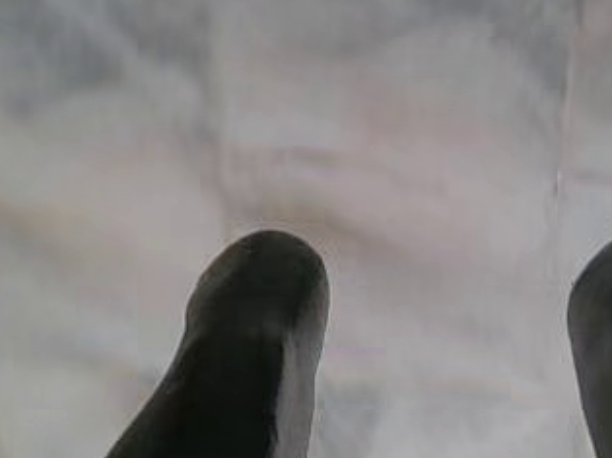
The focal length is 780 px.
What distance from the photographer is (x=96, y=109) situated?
2.146 feet

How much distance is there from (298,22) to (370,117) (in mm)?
90

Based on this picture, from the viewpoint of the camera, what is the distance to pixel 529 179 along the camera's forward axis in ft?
1.916

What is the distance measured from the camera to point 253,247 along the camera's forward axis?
3.87 inches

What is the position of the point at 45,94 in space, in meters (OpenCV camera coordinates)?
(-0.212, -0.110, 0.661)

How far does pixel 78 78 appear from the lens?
649mm

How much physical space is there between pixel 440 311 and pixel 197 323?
565 millimetres

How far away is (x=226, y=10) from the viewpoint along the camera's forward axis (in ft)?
1.985

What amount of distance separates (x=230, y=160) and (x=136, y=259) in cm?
12.7

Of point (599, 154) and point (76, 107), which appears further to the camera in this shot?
point (76, 107)

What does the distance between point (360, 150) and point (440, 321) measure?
0.155m

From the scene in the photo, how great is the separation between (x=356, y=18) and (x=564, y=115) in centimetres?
17.2

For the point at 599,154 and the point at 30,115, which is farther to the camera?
the point at 30,115

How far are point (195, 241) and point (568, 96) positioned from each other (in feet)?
1.074

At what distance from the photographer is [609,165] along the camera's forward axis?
56.5 centimetres

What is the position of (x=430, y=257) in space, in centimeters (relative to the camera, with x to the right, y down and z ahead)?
(10.1, 2.3, 62.3)

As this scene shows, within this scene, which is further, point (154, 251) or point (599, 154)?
point (154, 251)

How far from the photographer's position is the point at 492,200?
59.6 cm

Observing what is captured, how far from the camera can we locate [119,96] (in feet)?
2.120

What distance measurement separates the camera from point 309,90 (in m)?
0.609

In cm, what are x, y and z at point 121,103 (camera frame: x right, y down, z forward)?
(-14.8, -10.1, 64.8)
